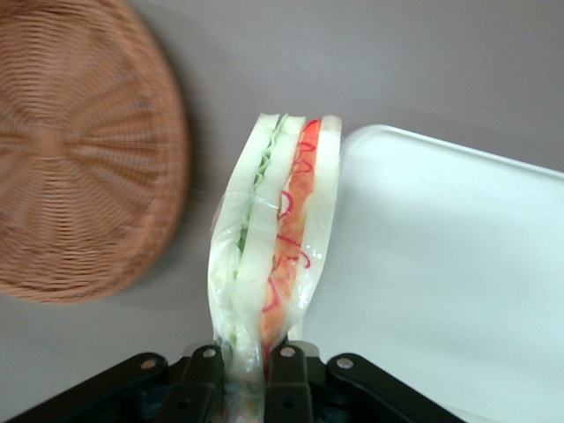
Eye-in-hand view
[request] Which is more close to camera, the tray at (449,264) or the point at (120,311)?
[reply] the tray at (449,264)
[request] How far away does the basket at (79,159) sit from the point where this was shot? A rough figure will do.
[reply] 32 cm
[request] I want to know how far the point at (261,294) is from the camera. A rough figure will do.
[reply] 13 cm
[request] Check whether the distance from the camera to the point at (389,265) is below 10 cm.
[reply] no
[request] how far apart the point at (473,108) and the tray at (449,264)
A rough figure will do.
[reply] 14 cm
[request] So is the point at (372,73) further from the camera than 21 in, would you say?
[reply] no
